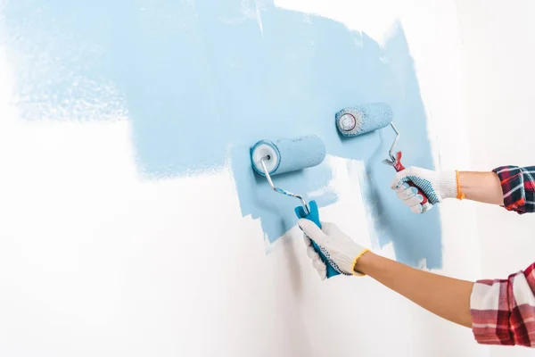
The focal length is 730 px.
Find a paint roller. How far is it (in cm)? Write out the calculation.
Position in the image: (290, 162)
Edges: (279, 139), (334, 275)
Apparent size = √((334 − 279)² + (275 − 139)²) = 147 px
Actual size ≈ 25.7 cm
Distance = focal length × actual size / apparent size = 730 × 25.7 / 147 = 127.6 cm
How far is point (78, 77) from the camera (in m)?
1.065
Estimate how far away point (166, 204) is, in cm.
115.6
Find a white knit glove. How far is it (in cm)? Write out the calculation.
Position in the image: (332, 247)
Edges: (298, 222), (363, 274)
Apparent size = √((363 − 298)² + (274 − 222)²) = 83 px
Actual size ≈ 14.9 cm
Distance = focal length × actual size / apparent size = 730 × 14.9 / 83 = 131.0 cm
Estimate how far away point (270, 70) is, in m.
1.340
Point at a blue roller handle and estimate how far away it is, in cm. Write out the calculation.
Position in the image: (317, 222)
Edges: (308, 203), (332, 276)
Apparent size = √((332 − 308)² + (276 − 203)²) = 77 px
Actual size ≈ 13.8 cm
Distance = focal length × actual size / apparent size = 730 × 13.8 / 77 = 130.8 cm
